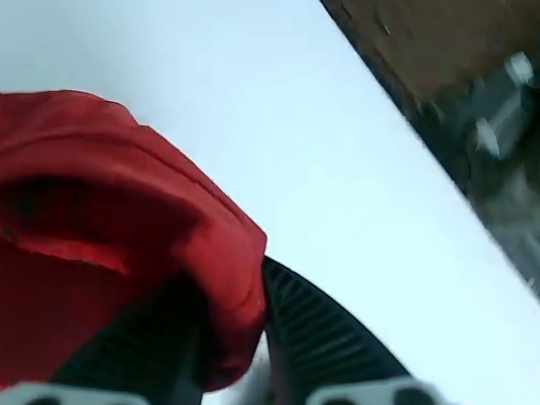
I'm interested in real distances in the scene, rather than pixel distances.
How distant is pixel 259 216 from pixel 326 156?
0.254ft

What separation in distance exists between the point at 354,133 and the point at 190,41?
150mm

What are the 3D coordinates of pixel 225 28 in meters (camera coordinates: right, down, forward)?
(-0.034, -0.133, 0.347)

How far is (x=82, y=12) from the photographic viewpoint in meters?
0.307

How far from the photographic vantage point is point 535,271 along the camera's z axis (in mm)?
1402

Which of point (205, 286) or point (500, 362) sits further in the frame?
point (500, 362)

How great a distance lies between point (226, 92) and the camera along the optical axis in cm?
33.9

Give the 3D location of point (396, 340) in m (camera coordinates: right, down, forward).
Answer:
(0.101, 0.110, 0.365)

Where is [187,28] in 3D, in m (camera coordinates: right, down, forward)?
(-0.061, -0.128, 0.335)

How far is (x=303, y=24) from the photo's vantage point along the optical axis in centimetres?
37.6

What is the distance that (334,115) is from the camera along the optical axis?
37.4 cm

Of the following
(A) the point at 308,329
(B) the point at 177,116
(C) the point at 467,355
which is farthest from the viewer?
(C) the point at 467,355

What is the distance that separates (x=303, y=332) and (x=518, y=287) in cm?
39.5

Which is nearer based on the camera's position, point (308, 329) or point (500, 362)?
point (308, 329)

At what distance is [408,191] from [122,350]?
336mm

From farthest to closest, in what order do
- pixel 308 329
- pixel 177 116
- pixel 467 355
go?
pixel 467 355
pixel 177 116
pixel 308 329

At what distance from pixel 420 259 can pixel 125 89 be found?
0.269 metres

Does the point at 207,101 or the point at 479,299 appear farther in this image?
the point at 479,299

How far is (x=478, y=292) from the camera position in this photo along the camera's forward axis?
0.405 metres

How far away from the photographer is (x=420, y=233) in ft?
1.278

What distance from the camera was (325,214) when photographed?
0.357 m

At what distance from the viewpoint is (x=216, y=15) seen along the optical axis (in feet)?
1.135
